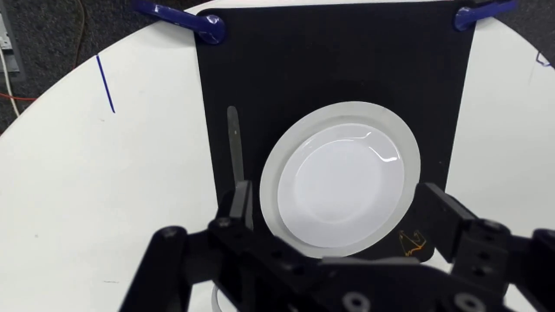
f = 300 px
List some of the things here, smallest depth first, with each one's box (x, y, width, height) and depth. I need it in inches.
silver butter knife: [227, 106, 26, 124]; 5.0 in
blue clamp: [132, 0, 93, 44]; 12.6 in
black placemat: [196, 1, 278, 259]; 14.4 in
white plate: [260, 101, 160, 156]; 16.8 in

